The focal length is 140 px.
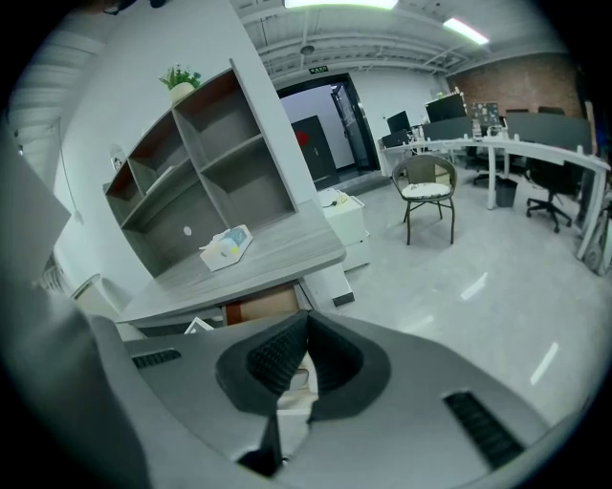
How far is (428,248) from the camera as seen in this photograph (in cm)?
96.0

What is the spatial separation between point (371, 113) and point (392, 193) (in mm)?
1847

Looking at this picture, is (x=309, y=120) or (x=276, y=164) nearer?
(x=276, y=164)

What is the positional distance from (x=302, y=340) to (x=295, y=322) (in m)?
0.020

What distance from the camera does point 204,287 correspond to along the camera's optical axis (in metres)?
0.252

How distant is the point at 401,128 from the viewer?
5.953 ft

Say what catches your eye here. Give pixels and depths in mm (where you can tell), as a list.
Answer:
- potted plant (181, 80)
- pale seat (426, 192): 888 mm

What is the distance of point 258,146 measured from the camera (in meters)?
0.424

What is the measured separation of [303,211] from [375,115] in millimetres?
3429

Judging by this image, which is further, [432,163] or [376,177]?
[376,177]

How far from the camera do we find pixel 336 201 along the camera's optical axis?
1.012 meters

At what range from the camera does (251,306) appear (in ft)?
1.047

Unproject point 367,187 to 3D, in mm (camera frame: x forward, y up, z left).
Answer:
(2738, 1109, -1214)

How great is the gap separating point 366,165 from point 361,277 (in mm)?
3033

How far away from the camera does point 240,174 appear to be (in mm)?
506

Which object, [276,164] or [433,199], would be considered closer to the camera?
[276,164]

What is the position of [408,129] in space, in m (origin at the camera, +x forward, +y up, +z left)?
(1.666, 1.791, -1.597)

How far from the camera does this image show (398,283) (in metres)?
0.860
